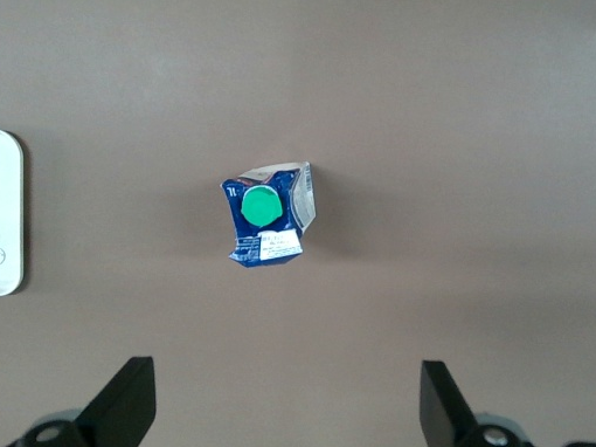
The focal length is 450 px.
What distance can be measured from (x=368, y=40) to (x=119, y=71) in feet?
1.01

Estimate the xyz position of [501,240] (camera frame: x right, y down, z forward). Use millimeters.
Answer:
(257, 21, 557)

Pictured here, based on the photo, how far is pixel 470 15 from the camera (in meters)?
0.51

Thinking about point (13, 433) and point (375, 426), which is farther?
point (13, 433)

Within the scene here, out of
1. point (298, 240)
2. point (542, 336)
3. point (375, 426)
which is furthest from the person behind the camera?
point (375, 426)

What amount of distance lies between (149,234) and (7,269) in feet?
0.66

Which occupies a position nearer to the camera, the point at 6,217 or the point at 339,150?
the point at 339,150

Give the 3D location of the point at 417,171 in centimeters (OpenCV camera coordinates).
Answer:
(14.9, -6.5, 55.2)

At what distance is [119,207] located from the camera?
59.7 cm

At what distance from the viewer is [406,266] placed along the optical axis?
57.4cm

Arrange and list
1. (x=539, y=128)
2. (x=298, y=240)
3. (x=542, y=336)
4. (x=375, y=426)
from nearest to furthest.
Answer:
(x=298, y=240) → (x=539, y=128) → (x=542, y=336) → (x=375, y=426)

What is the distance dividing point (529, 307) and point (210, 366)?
16.86 inches

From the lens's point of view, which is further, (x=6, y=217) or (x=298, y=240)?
(x=6, y=217)

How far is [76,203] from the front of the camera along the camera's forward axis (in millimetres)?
601

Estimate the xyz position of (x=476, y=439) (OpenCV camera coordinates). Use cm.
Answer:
(4.2, 5.0, 10.4)

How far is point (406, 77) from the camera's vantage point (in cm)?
53.3

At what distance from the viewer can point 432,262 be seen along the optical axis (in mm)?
570

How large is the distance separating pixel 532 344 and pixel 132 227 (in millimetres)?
543

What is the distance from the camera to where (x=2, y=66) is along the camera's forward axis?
57.7 cm

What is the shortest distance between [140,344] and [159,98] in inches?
12.90

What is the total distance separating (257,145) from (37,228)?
1.032 ft

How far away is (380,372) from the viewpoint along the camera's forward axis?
60.3 centimetres

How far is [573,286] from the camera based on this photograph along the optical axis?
559 millimetres
